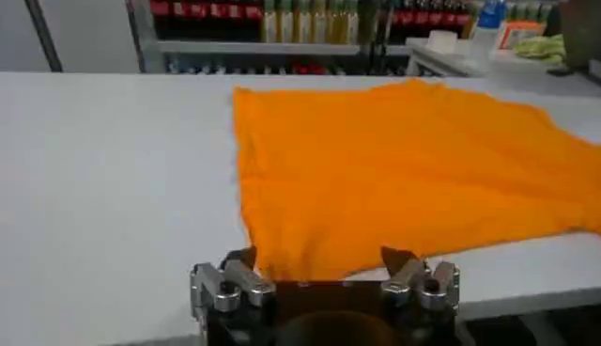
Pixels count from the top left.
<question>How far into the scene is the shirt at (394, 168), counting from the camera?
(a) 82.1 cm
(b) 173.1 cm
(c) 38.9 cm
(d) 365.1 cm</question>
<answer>c</answer>
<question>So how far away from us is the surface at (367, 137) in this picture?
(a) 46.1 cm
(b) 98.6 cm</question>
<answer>a</answer>
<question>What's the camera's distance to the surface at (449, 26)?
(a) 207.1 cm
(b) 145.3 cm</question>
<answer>b</answer>
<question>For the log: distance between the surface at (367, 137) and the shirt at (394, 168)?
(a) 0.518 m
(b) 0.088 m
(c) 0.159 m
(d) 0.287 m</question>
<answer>b</answer>
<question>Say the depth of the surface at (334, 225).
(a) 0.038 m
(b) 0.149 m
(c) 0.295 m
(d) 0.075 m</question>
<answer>c</answer>
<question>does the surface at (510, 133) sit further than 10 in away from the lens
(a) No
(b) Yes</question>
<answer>b</answer>
